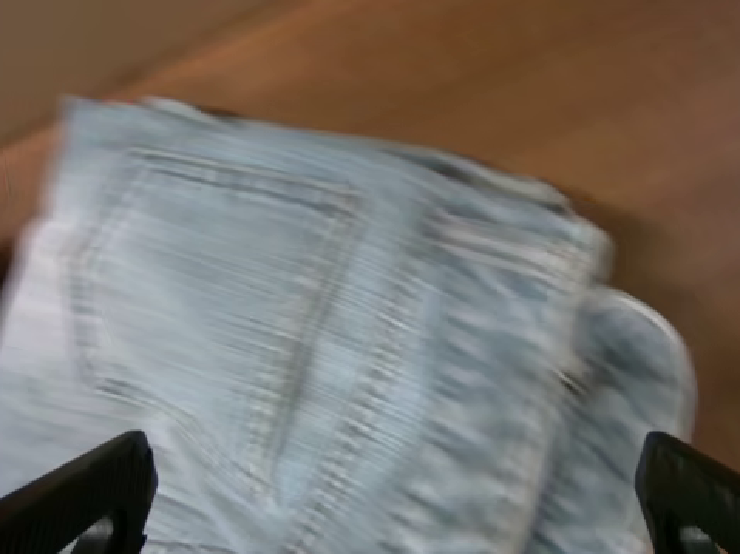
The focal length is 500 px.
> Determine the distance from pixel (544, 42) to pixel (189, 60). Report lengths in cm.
19.8 cm
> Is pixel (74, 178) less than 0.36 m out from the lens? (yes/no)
yes
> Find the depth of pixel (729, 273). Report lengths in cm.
20.5 cm
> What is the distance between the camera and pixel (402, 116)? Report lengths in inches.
10.1 in
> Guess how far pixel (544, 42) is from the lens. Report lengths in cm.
24.2 cm
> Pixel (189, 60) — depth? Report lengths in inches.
11.7 in
